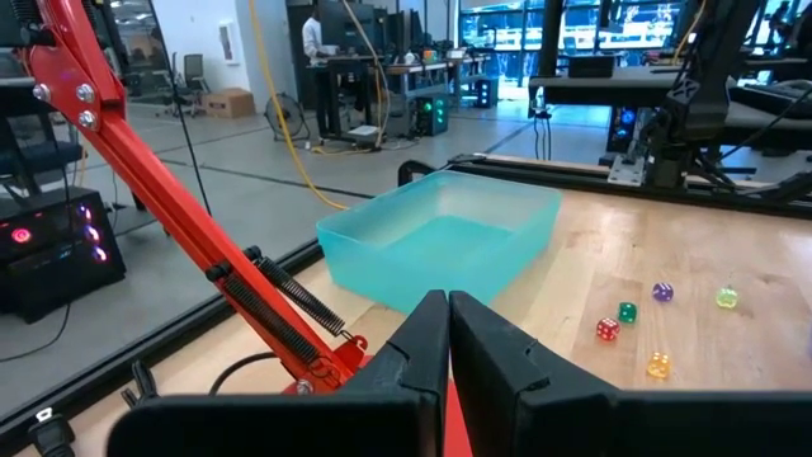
Which side of the gripper, right or left, faces toward the purple die at (664,291) in the camera image?

right

Judged from the camera's view, is the sentence 'the red die at (607,325) is not on the gripper's right' true or false?

false

If the robot turned its wrist camera as little as possible so that the red die at (607,325) just slipped out of view, would it turn left or right?

left

From the camera's perspective, should a hand pushing the purple die at (664,291) sideways toward the gripper start on its left or right side?

right

